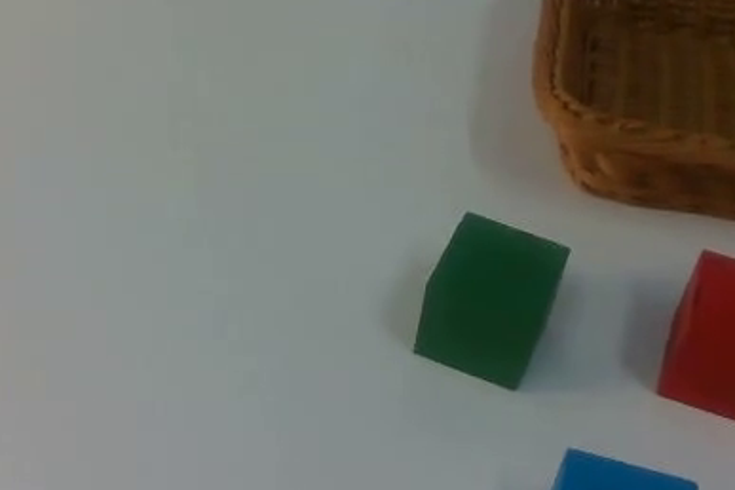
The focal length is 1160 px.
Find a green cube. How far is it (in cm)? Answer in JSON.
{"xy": [494, 301], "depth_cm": 48.3}
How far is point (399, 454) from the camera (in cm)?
48.7
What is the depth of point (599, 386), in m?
0.52
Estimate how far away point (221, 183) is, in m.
0.59
